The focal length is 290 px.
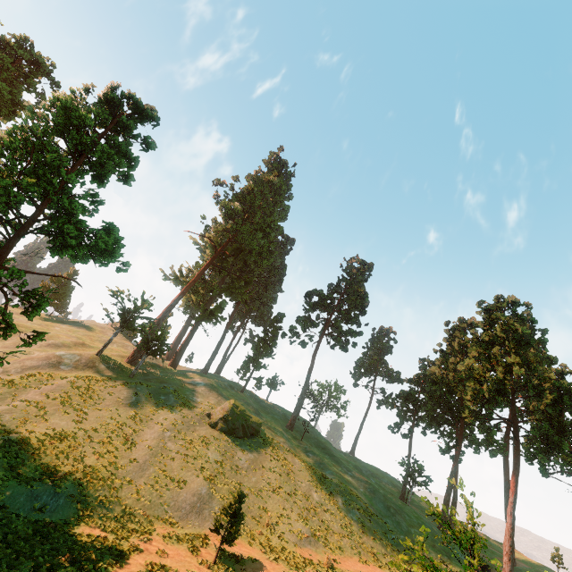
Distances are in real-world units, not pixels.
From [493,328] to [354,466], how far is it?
27.1 meters

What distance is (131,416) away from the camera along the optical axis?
1077 inches

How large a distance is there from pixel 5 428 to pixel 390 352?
215ft

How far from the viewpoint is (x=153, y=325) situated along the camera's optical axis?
136 ft

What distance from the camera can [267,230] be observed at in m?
51.1

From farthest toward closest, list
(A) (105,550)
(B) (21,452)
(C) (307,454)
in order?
(C) (307,454) > (B) (21,452) > (A) (105,550)

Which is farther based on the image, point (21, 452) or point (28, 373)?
point (28, 373)

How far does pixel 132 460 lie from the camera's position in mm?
22219

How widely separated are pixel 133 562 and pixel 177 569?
214 centimetres

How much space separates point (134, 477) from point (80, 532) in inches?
227

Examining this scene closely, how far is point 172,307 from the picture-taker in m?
46.0

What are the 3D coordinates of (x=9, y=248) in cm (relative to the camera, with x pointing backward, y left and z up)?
(-1345, 1301, 174)

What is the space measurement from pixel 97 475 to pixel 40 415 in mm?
8471

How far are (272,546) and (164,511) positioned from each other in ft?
25.9

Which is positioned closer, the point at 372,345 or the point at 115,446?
the point at 115,446

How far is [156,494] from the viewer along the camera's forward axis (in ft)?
66.7

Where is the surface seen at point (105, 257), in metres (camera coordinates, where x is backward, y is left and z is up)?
(-14.23, 9.00, 1.40)

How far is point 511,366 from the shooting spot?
106 ft

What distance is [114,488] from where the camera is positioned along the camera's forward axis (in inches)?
754

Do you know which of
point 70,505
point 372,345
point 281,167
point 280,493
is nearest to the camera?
point 70,505

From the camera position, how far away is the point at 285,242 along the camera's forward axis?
65875 millimetres

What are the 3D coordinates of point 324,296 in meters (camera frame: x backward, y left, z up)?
(-51.69, -7.03, -1.86)

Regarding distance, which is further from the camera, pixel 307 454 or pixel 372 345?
pixel 372 345
